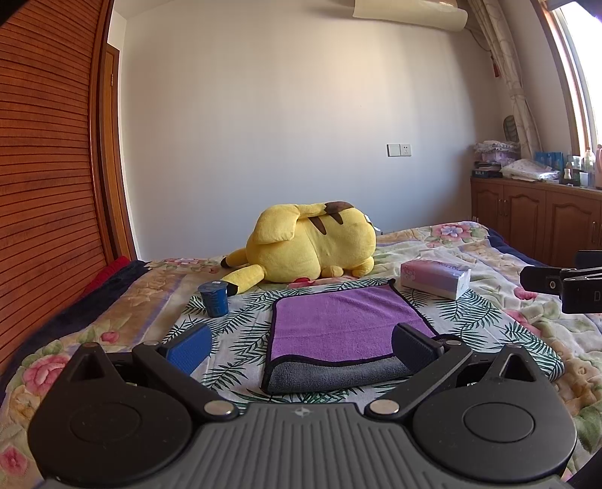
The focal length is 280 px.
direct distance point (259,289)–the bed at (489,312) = 0.574 meters
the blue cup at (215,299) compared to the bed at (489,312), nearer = the bed
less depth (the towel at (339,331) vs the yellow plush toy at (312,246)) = the towel
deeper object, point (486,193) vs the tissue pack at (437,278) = point (486,193)
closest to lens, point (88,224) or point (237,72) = point (88,224)
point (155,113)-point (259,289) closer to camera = point (259,289)
